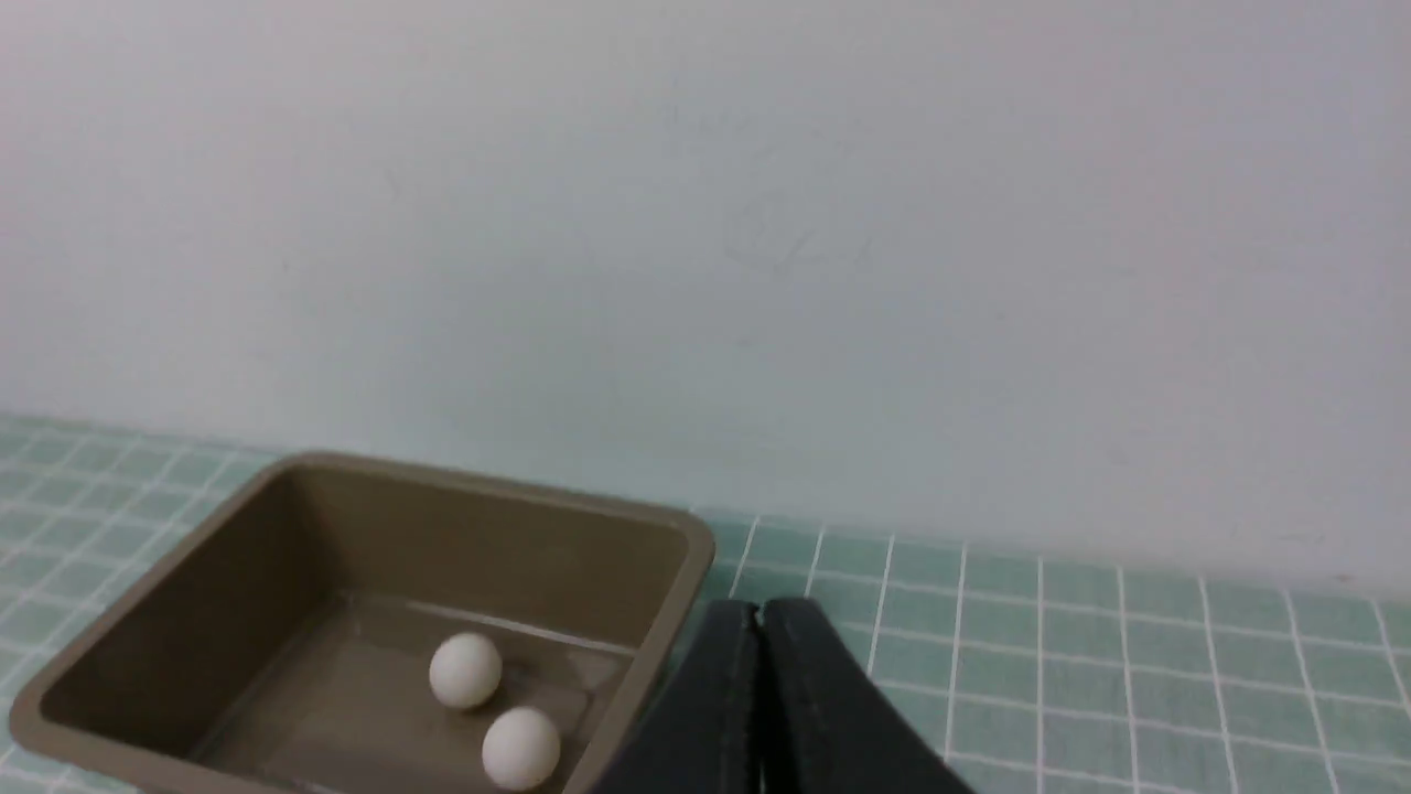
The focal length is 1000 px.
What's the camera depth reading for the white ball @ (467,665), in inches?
22.7 in

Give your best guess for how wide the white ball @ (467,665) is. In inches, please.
1.6 in

